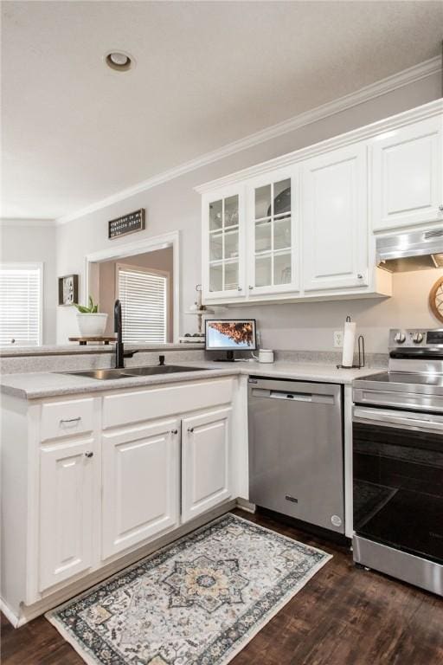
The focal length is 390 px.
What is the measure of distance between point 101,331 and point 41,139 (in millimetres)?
1884

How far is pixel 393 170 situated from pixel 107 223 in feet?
11.2

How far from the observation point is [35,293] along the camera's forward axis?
5.51m

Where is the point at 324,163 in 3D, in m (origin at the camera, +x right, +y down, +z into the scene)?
(0.62, -1.02, 2.34)

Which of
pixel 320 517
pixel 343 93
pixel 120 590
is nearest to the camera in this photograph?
pixel 120 590

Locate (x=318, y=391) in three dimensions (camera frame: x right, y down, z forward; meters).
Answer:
(0.51, 0.31, 2.04)

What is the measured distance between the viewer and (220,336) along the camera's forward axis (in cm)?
303

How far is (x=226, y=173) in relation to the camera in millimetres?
3328

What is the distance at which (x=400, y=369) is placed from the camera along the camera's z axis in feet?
7.27

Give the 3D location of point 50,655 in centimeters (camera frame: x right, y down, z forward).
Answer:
(-58, 109, 132)

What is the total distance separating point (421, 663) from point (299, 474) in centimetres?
93

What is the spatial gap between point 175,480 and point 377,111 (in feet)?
8.37

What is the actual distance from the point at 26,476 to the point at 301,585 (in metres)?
1.23

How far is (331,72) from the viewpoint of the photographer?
7.66 feet

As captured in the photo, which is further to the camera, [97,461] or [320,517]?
[320,517]

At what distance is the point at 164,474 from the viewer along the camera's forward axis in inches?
77.1

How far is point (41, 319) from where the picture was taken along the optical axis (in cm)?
545

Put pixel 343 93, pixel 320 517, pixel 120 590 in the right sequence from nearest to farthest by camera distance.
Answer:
pixel 120 590 → pixel 320 517 → pixel 343 93

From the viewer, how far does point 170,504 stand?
1.98 meters

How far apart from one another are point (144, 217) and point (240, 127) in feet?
4.88

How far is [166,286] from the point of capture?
5.97 metres

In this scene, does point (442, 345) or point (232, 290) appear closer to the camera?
point (442, 345)

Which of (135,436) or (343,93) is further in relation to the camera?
(343,93)
